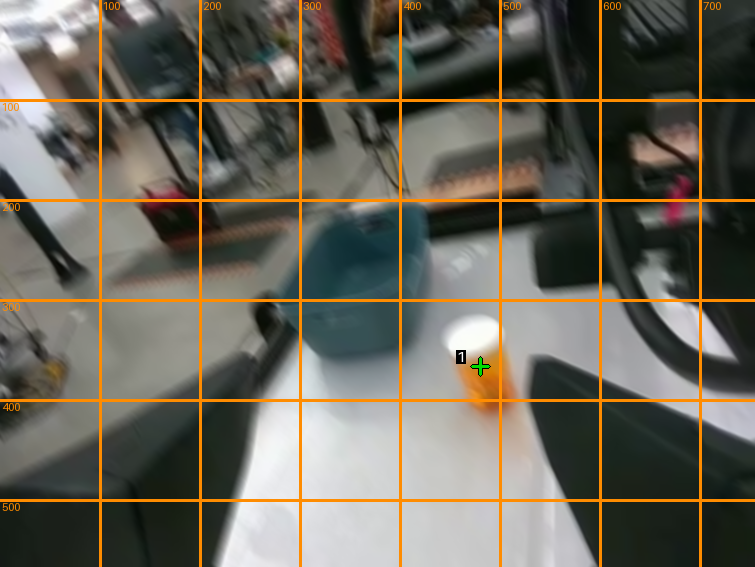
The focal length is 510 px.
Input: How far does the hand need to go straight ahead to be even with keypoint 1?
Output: 25.0 centimeters
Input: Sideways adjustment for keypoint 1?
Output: 9.0 centimeters right
